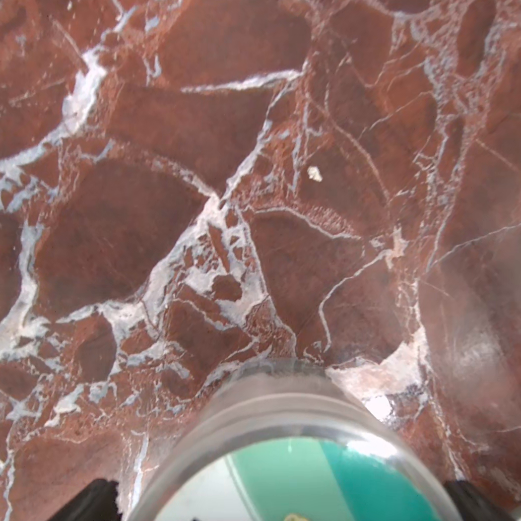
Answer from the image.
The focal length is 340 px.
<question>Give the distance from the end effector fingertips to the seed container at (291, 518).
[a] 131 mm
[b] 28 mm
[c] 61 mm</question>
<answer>b</answer>
